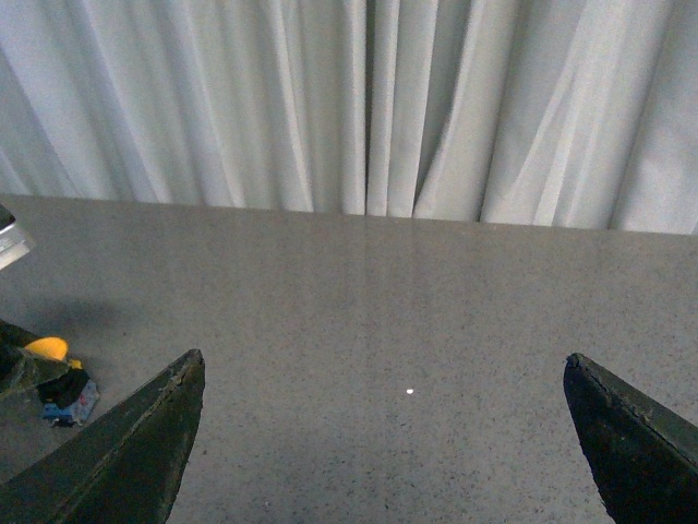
distance camera to pixel [548, 56] = 48.0 cm
range to pixel [368, 35] = 53.4 cm
nearer item, pixel [444, 429] vs pixel [578, 98] = pixel [444, 429]
